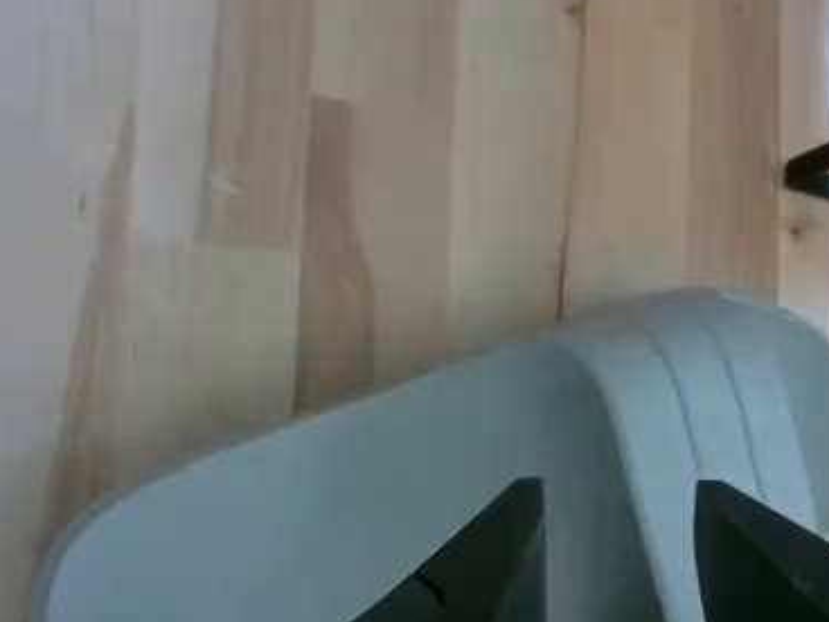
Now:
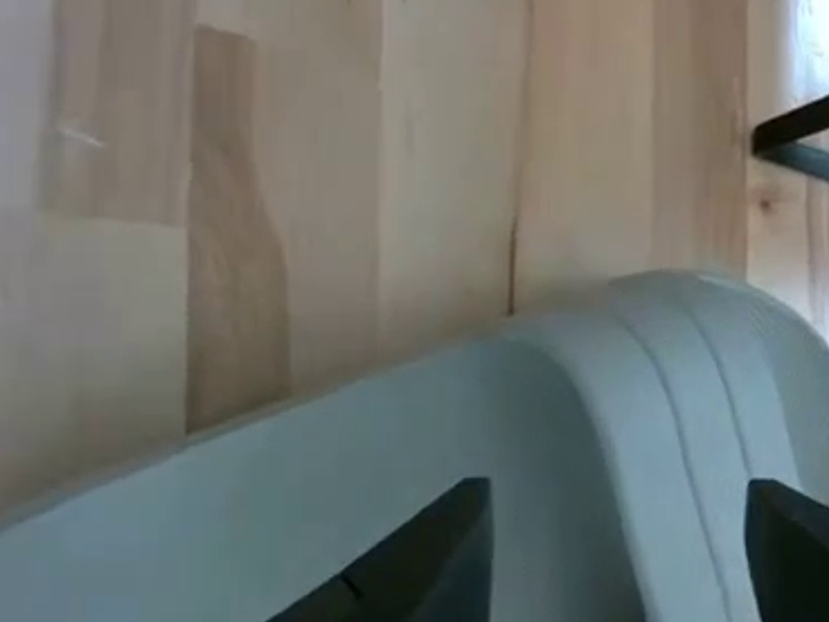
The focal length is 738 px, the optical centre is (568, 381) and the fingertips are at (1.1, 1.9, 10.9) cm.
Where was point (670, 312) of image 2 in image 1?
[688, 324]
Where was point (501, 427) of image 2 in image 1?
[539, 420]
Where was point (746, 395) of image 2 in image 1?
[756, 402]
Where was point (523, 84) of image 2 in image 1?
[573, 130]
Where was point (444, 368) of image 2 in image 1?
[496, 366]
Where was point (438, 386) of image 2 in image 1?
[489, 381]
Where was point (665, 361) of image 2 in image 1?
[679, 369]
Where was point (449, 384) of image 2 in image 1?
[498, 380]
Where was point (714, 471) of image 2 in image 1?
[721, 468]
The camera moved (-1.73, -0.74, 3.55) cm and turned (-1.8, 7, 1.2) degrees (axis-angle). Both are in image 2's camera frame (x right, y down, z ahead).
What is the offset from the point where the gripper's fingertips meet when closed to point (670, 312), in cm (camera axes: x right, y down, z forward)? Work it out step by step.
Same point in image 1: (688, 324)
Lens distortion: small
Corrected for the turn = (688, 324) rotated by (1.8, -7, -1.2) degrees = (596, 300)
Parallax in x = 596 - 670 = -74 px
Pixels from centre = 596 - 568 = 28 px
Depth = (focal length * move right - pixels from centre * move ahead) / parallax = (738 * (-1.73) - 28 * 3.55) / (-74) = (-1276.74 - 99.4) / (-74) = -1376.14 / (-74) = 18.6 cm
Right of the camera = (x - centre x) * depth / focal length = (670 - 568) * 18.6 / 738 = 2.6 cm
Down from the camera = (y - centre y) * depth / focal length = (312 - 381) * 18.6 / 738 = -1.7 cm
Offset = (right, down, depth) - fingertips = (2.6, -1.7, 18.6) - (1.1, 1.9, 10.9) = (1.5, -3.6, 7.7) cm
If I closed now, would that point be between the fingertips? no
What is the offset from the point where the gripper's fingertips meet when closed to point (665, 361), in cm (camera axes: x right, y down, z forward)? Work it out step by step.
Same point in image 1: (679, 369)
Lens distortion: small
Corrected for the turn = (679, 369) rotated by (1.8, -7, -1.2) degrees = (588, 345)
Parallax in x = 588 - 665 = -77 px
Pixels from centre = 588 - 568 = 20 px
Depth = (focal length * move right - pixels from centre * move ahead) / parallax = (738 * (-1.73) - 20 * 3.55) / (-77) = (-1276.74 - 71) / (-77) = -1347.74 / (-77) = 17.5 cm
Right of the camera = (x - centre x) * depth / focal length = (665 - 568) * 17.5 / 738 = 2.3 cm
Down from the camera = (y - centre y) * depth / focal length = (361 - 381) * 17.5 / 738 = -0.5 cm
Offset = (right, down, depth) - fingertips = (2.3, -0.5, 17.5) - (1.1, 1.9, 10.9) = (1.2, -2.4, 6.6) cm
If I closed now, would that point be between the fingertips? no
